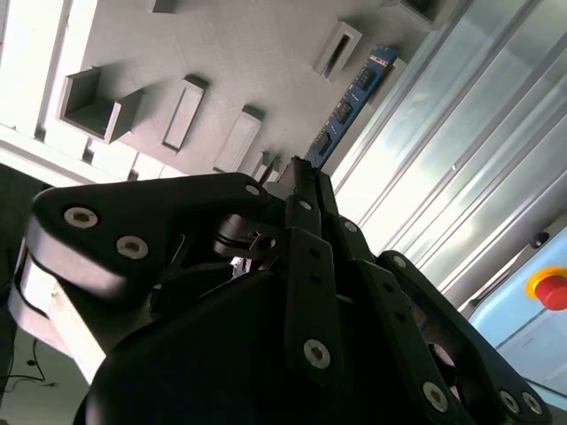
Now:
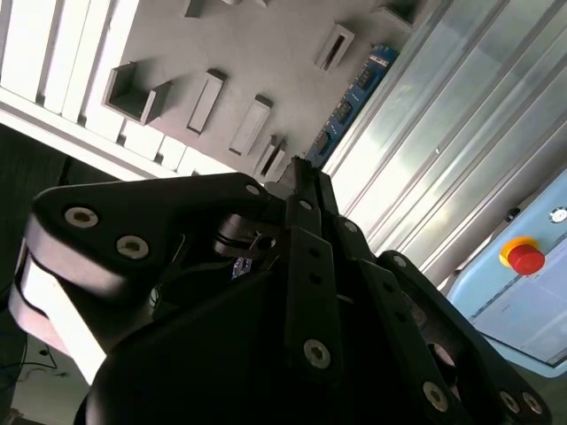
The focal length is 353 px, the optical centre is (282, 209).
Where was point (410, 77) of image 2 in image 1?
[426, 83]
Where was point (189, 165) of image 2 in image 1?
hidden
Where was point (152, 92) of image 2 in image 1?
[117, 104]
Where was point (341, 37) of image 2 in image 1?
[345, 37]
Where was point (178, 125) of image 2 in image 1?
[152, 140]
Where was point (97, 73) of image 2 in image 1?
[56, 78]
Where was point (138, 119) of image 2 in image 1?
[101, 136]
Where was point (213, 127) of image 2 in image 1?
[193, 144]
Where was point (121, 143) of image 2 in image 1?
[88, 161]
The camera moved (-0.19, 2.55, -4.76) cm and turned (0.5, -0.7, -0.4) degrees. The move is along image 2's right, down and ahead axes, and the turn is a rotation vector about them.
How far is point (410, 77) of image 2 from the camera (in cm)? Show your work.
Match in image 1: (426, 83)
Lens distortion: small
Corrected for the turn = (426, 83) rotated by (-0.5, 0.7, 0.4) degrees = (431, 87)
Shift in x = 431 - 410 = 21 px
Pixels from centre = 431 - 282 = 149 px
Depth = (focal length × move right - pixels from centre × move ahead) / shift = (353 × (-0.19) - 149 × (-4.76)) / 21 = (-67.07 - (-709.24)) / 21 = 642.17 / 21 = 30.6 cm
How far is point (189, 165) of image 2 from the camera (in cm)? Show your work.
Match in image 1: hidden, so can't triangulate
Estimated depth ≈ 35.6 cm
